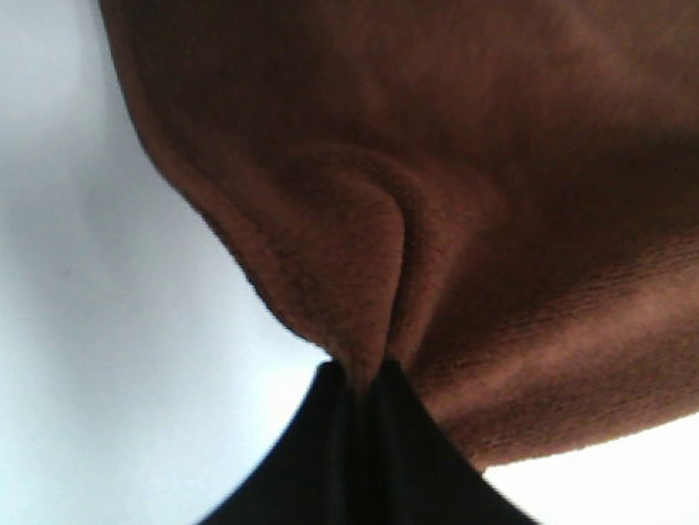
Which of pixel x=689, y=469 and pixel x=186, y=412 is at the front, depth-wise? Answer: pixel x=186, y=412
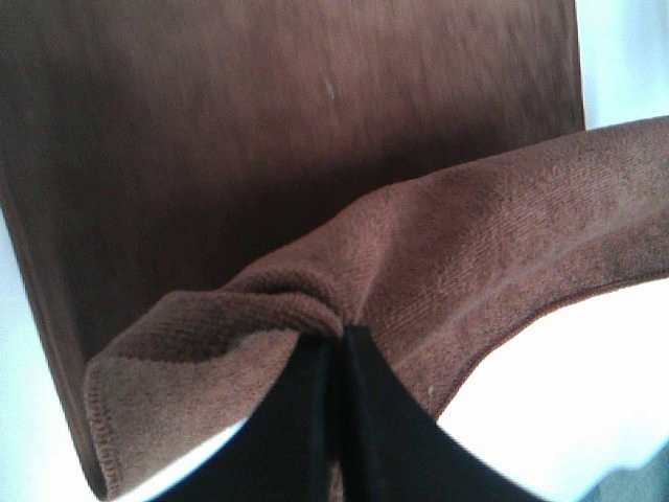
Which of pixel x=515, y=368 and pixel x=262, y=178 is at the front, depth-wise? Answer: pixel x=262, y=178
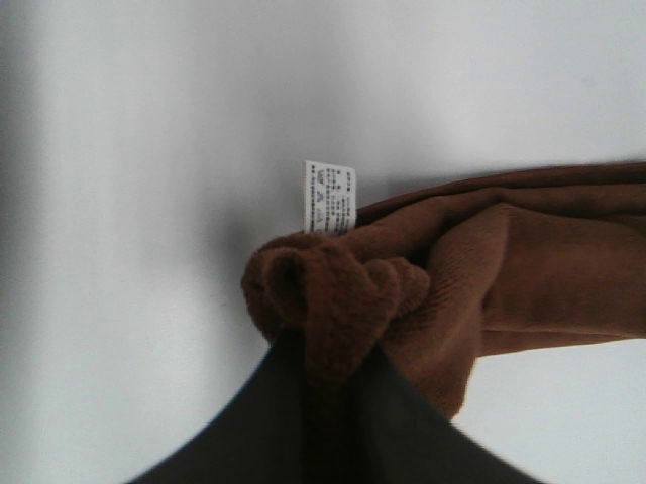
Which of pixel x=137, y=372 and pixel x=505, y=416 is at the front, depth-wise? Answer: pixel x=137, y=372
